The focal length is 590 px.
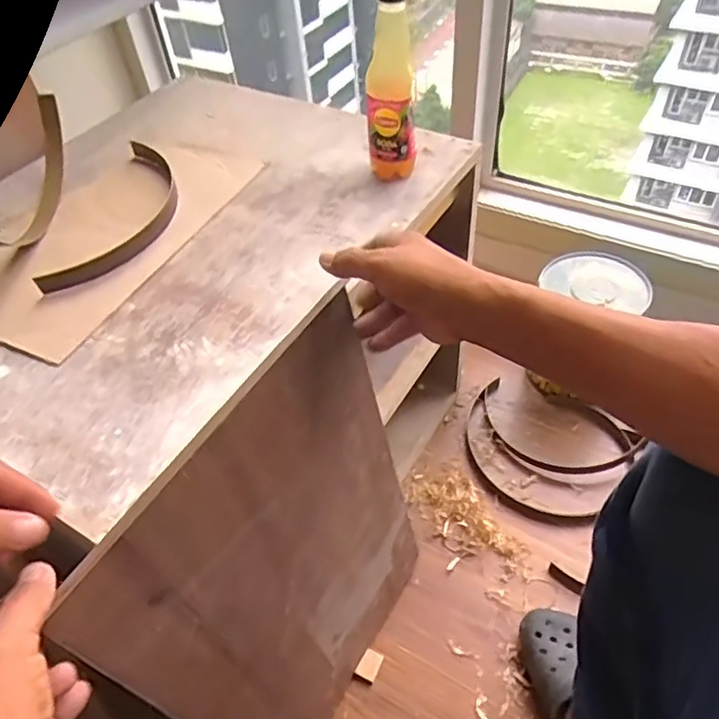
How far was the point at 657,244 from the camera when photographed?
0.996 m

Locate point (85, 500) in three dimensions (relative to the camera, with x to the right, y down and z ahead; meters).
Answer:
(-0.202, 0.104, 0.438)

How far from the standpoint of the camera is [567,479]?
94.9 centimetres

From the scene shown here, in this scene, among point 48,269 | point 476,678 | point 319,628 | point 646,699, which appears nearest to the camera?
point 646,699

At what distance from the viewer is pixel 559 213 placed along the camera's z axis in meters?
1.053

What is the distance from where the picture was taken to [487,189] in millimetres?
1092

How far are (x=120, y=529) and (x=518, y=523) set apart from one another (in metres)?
0.673

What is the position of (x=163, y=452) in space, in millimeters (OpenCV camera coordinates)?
(-152, 72, 460)

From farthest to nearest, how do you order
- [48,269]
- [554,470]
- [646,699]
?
[554,470] > [48,269] > [646,699]

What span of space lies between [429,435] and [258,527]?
1.824 ft

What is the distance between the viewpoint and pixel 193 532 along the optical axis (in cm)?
44.3

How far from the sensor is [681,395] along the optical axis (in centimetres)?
36.7

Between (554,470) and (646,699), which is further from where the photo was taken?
(554,470)

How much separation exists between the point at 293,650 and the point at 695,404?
0.475 m

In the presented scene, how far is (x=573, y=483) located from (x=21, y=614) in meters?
0.821

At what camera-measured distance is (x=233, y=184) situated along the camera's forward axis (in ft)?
2.320

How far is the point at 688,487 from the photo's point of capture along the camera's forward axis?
0.427 meters

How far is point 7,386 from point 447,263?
39.0cm

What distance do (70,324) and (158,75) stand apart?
104.2 centimetres

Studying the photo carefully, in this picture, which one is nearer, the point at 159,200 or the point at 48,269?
the point at 48,269

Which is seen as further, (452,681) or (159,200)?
(452,681)

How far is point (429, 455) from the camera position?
1.007 m

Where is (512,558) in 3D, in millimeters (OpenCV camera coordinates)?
(225, 293, 871)
